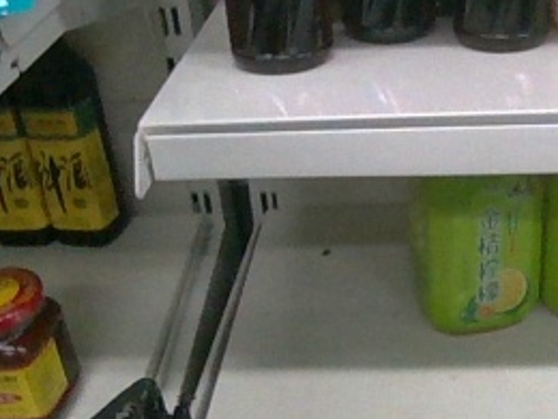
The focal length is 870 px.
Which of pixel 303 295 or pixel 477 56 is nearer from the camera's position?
pixel 477 56

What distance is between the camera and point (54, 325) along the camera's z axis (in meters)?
0.67

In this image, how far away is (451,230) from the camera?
66.0 centimetres

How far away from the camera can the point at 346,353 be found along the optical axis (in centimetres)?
71.6

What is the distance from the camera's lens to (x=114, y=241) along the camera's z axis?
3.007ft

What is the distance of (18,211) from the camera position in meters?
0.90

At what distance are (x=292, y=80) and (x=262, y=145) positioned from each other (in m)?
0.07

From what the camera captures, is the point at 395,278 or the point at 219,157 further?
the point at 395,278

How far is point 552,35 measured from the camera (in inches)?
22.38

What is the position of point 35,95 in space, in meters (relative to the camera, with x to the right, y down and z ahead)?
(-0.217, -0.104, 0.837)

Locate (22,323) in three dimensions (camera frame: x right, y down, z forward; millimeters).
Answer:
(-174, 79, 642)

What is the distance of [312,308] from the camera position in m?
0.78

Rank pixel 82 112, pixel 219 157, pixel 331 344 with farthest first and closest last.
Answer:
pixel 82 112 > pixel 331 344 > pixel 219 157

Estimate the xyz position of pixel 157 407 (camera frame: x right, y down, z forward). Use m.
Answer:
(-0.013, 0.022, 0.099)

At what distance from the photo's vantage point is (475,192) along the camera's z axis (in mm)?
633

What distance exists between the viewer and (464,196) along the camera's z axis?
0.64m

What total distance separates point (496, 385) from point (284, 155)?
0.28 m

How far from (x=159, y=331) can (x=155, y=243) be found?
0.488ft

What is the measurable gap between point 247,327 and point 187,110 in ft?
0.97

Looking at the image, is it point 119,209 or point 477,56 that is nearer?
point 477,56

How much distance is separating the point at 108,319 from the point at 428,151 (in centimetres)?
41.4

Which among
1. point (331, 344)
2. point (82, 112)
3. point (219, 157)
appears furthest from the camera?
point (82, 112)

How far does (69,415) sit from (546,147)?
16.69 inches
